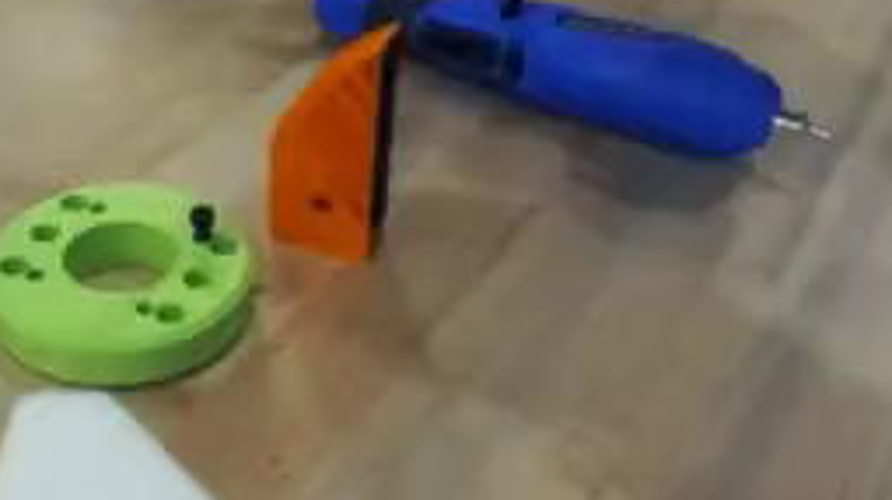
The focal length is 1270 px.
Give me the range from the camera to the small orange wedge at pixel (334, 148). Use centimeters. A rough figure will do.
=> Its depth is about 44cm.
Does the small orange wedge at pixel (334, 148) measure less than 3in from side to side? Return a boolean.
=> True
